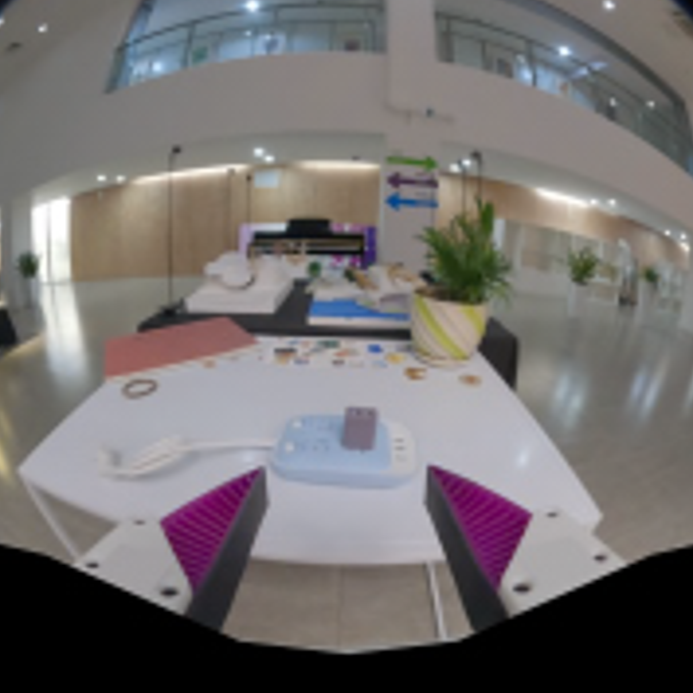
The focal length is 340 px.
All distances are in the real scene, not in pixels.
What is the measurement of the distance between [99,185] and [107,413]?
7263 mm

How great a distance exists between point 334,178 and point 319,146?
142.4 centimetres

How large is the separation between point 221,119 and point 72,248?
5561mm

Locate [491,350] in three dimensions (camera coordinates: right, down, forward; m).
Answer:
(0.451, 0.013, 1.001)

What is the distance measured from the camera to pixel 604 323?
4.30 meters

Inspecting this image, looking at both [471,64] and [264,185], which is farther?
[264,185]

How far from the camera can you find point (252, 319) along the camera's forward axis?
3.516ft

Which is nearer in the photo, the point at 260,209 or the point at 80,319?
the point at 80,319

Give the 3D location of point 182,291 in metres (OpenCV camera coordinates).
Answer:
(-2.611, -0.866, 4.954)

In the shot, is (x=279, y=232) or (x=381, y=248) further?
(x=279, y=232)

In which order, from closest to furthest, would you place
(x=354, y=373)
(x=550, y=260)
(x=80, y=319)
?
(x=354, y=373)
(x=80, y=319)
(x=550, y=260)

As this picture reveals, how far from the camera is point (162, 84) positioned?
2866mm

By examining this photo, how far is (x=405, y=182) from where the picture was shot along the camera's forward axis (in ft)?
11.37

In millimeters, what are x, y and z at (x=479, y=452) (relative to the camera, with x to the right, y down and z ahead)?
(192, 153, 451)

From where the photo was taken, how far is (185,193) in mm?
5546

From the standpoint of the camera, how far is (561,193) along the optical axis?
480.1 cm

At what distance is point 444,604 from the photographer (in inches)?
33.66

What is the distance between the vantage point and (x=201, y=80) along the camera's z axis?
2919 millimetres

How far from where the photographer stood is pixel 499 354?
1.00 metres

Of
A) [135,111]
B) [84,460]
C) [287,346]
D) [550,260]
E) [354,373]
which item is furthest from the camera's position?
[550,260]

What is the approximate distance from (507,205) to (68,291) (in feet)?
29.03

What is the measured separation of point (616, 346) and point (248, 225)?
6061 millimetres

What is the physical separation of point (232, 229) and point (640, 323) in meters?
7.92
